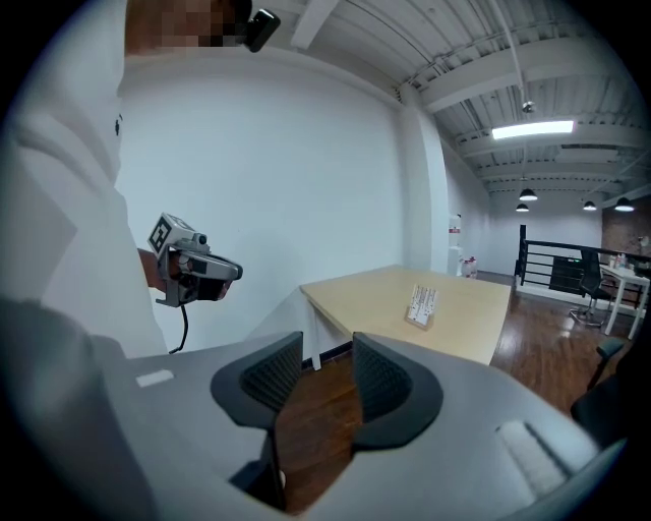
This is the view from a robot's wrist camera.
Which is farther from the spot the photo was taken from, the spot at pixel (343, 363) or the spot at pixel (459, 322)?
The spot at pixel (343, 363)
Which is farther from the spot the photo was taken from, the spot at pixel (319, 237) or the spot at pixel (420, 228)?
The spot at pixel (420, 228)
Which is farther from the spot the photo was taken from, the spot at pixel (422, 235) or the spot at pixel (189, 320)?
The spot at pixel (422, 235)
If I'm looking through this camera, how far away is the spot at pixel (439, 156)? Roughly is fine. Say it as you would aloud.
One hundred thirty-nine centimetres
Distance of the spot at pixel (459, 322) relative to the spot at pixel (422, 235)? Roughly is fine. Say it as you would aloud.
One hundred twenty-two centimetres
Distance of the spot at pixel (343, 363) relative to the spot at pixel (420, 228)? Roughly is fine. Say it as you would aloud.
One hundred fifty-four centimetres
